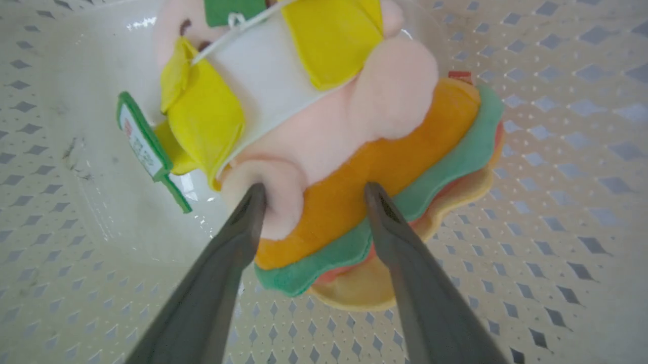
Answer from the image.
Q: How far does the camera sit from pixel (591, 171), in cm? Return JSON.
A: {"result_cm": 9.3}
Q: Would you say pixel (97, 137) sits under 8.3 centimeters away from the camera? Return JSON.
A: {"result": false}
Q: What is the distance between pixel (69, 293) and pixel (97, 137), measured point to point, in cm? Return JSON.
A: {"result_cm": 10.3}
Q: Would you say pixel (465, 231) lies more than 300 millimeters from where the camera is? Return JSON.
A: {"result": false}
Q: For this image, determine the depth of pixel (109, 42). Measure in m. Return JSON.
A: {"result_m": 0.150}
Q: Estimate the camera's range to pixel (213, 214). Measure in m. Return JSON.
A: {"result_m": 0.196}
